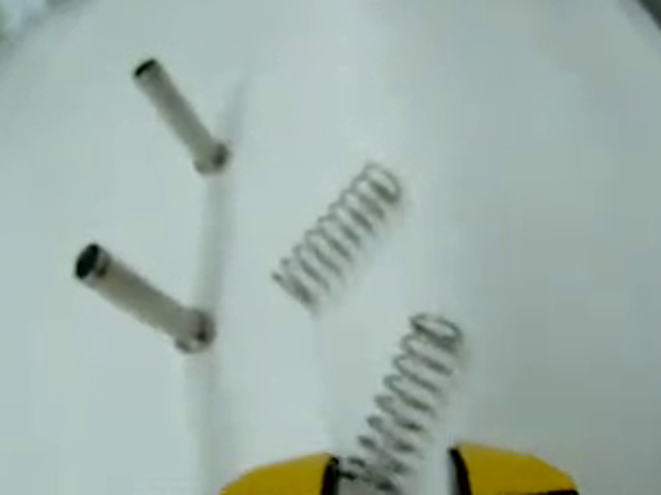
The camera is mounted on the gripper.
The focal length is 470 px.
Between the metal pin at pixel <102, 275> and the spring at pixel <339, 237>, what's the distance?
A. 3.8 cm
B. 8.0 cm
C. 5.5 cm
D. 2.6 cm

B.

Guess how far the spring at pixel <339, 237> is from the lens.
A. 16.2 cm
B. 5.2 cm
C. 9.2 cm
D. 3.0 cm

A.

